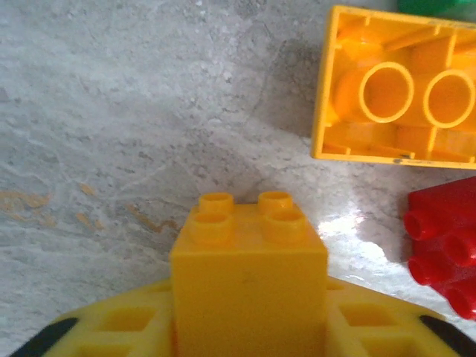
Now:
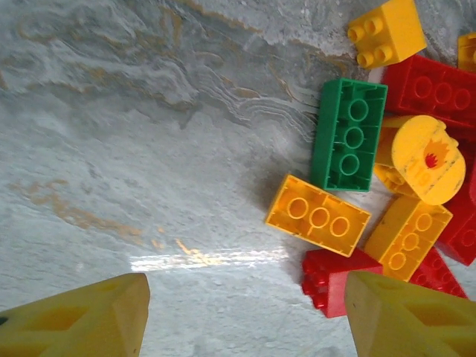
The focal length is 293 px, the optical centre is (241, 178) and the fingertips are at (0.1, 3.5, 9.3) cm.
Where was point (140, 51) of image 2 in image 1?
out of view
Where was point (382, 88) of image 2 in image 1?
out of view
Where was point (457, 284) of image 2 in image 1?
out of view
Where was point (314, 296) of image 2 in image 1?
[452, 287]
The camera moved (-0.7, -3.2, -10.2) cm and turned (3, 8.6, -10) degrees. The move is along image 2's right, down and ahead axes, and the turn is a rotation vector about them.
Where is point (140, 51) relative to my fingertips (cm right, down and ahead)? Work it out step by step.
Same point in image 1: out of view, so can't triangulate
Estimated depth: about 15.6 cm
Right of the camera = (x - centre x) * depth / focal length = (140 - 241) * 15.6 / 293 = -5.4 cm
Down from the camera = (y - centre y) * depth / focal length = (51 - 178) * 15.6 / 293 = -6.8 cm
Offset = (right, down, depth) - fingertips = (-5.4, -6.8, 15.6) - (0.1, 3.5, 9.3) = (-5.5, -10.3, 6.3) cm
If I closed now, would that point be between the fingertips? no
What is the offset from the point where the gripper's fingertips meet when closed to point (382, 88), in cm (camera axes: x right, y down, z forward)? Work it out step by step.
Same point in image 1: out of view, so can't triangulate
Estimated depth: about 16.9 cm
Right of the camera = (x - centre x) * depth / focal length = (382 - 241) * 16.9 / 293 = 8.1 cm
Down from the camera = (y - centre y) * depth / focal length = (88 - 178) * 16.9 / 293 = -5.2 cm
Offset = (right, down, depth) - fingertips = (8.1, -5.2, 16.9) - (0.1, 3.5, 9.3) = (8.0, -8.7, 7.6) cm
If I closed now, would that point be between the fingertips? no
